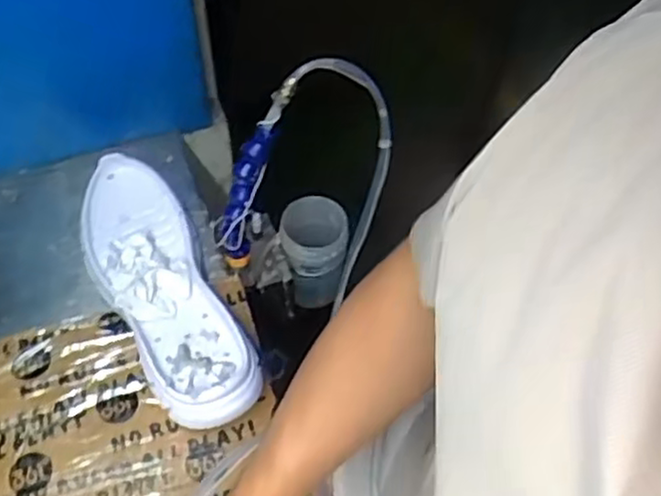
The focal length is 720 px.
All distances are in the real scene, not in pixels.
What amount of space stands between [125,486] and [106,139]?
0.41 meters

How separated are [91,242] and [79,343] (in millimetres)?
96

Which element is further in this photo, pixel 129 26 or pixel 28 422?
pixel 129 26

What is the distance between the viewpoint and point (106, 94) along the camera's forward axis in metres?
0.78

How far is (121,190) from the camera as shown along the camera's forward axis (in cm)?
70.9

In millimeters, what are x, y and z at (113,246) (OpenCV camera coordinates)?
(-200, -1, 663)

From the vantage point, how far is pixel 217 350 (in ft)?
2.00

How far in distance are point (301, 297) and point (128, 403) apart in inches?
10.53

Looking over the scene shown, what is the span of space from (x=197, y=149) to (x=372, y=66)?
0.83 m

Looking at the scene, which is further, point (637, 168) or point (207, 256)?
point (207, 256)

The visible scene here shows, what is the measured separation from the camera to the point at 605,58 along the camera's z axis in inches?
10.54

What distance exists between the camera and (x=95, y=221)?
690mm

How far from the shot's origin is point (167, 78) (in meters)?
0.78

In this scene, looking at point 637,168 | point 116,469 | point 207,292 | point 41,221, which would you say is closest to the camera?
point 637,168

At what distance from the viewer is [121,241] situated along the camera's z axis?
26.48 inches

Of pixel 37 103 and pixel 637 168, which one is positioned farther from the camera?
pixel 37 103

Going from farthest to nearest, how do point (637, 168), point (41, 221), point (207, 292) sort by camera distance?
point (41, 221) → point (207, 292) → point (637, 168)

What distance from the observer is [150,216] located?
2.309 ft

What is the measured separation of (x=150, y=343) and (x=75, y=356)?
7.0 centimetres

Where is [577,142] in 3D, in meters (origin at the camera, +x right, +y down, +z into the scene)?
(0.089, -0.038, 0.263)

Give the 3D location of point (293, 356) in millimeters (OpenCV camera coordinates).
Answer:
(-57, 165, 1101)

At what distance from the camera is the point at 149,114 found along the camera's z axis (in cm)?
81.7

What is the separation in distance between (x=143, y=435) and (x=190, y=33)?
411mm
